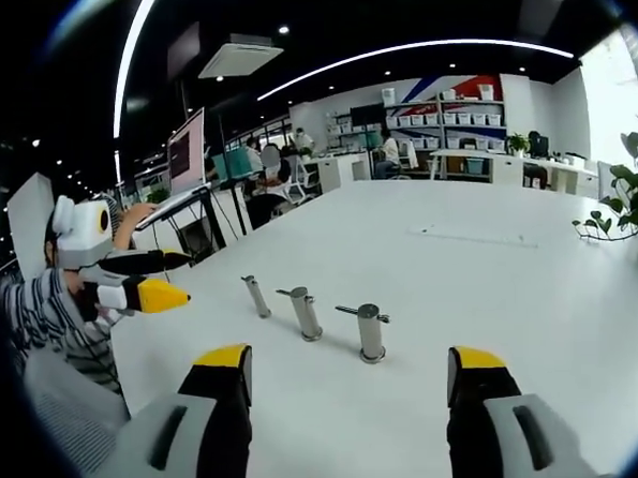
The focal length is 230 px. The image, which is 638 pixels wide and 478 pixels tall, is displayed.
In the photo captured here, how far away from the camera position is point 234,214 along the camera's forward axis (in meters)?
2.050

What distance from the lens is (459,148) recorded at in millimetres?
3848

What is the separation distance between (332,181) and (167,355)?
11.208 feet

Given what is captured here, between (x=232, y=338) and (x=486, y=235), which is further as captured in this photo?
(x=486, y=235)

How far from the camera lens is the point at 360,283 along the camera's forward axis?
0.330m

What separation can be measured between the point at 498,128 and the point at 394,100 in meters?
2.504

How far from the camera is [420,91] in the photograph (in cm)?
412.6

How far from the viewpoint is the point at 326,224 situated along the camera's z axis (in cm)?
60.3

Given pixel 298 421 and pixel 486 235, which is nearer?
pixel 298 421

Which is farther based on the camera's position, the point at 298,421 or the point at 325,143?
the point at 325,143

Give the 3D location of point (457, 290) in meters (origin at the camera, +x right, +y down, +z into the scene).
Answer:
(0.188, 0.070, 0.261)

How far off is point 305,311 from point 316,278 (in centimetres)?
13.9

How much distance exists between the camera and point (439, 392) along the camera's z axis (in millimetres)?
144

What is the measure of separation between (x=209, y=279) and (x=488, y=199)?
83.0 cm

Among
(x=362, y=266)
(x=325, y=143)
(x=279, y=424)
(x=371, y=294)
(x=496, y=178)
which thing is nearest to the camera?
(x=279, y=424)

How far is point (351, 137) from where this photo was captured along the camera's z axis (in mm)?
4932

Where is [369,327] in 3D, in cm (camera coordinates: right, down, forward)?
(4.4, 7.8, 18.5)

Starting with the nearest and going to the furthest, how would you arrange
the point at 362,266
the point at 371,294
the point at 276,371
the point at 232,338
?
the point at 276,371 → the point at 232,338 → the point at 371,294 → the point at 362,266

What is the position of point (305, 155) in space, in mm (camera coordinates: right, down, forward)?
(-292, -1640, 4259)

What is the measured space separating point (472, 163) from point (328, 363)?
466.8cm

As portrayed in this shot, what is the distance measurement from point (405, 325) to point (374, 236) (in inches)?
10.53

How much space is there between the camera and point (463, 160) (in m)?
3.668

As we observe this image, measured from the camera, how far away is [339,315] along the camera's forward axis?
0.275 metres
